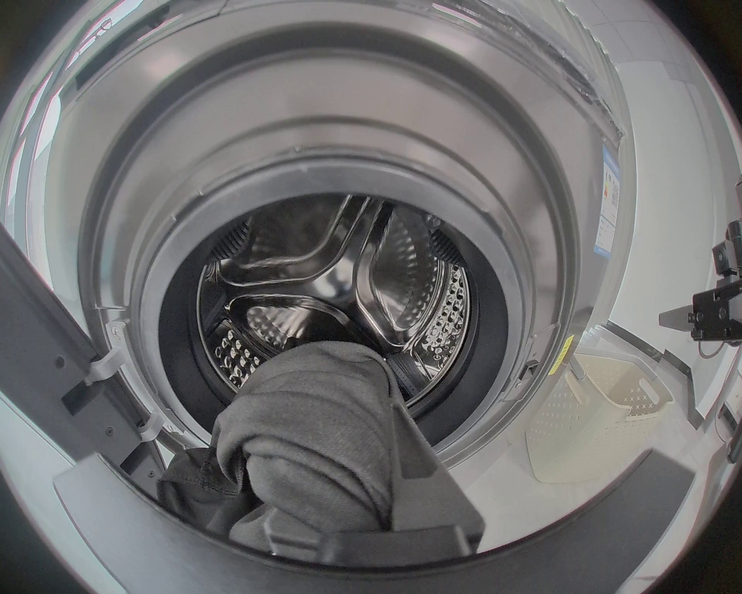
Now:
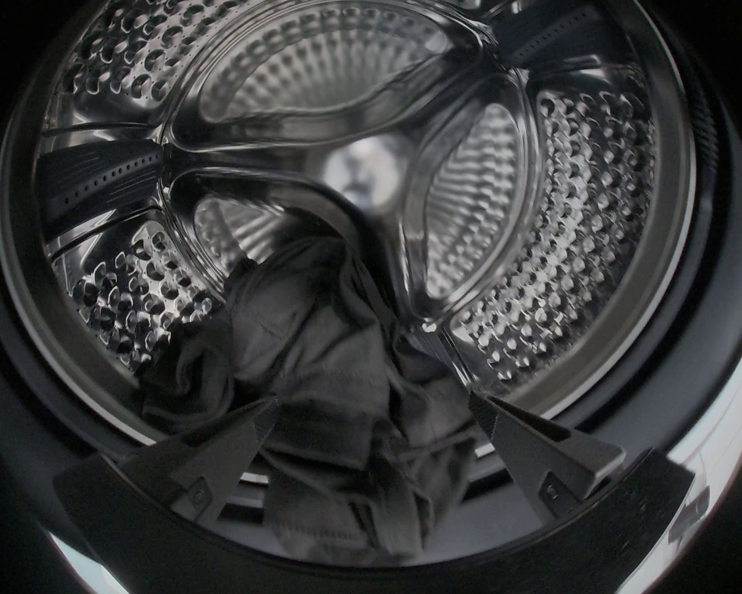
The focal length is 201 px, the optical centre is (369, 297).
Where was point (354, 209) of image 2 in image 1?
[335, 301]
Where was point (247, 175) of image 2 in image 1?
[275, 296]
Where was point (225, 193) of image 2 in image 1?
[263, 304]
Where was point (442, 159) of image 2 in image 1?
[375, 258]
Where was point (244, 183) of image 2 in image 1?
[274, 299]
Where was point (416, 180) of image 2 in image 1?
[362, 277]
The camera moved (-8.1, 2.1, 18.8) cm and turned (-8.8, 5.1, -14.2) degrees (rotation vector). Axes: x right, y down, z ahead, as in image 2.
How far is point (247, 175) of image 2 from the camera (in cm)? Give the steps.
In image 1: (275, 296)
Lens distortion: too large to triangulate
Depth ≈ 17.7 cm
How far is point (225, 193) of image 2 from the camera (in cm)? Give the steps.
In image 1: (263, 304)
Lens distortion: too large to triangulate
Depth ≈ 18.8 cm
